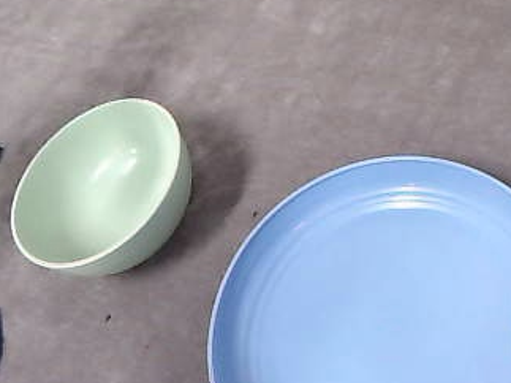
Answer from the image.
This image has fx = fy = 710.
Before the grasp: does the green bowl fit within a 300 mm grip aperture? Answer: Yep.
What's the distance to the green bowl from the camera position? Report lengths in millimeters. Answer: 557 mm.
